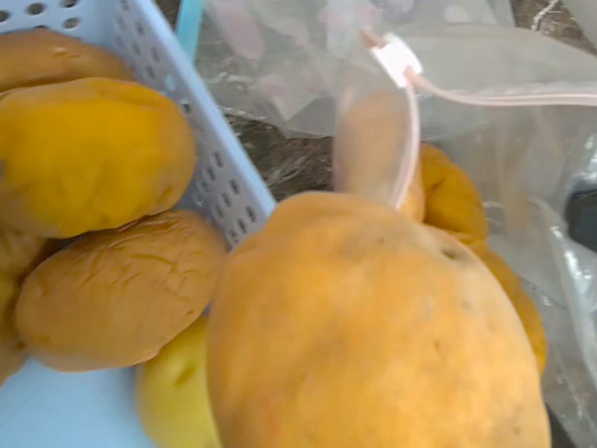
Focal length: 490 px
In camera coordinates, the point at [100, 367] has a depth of 22.6 cm.
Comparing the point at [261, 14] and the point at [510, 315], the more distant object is the point at [261, 14].
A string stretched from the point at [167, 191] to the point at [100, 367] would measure 6.9 cm.
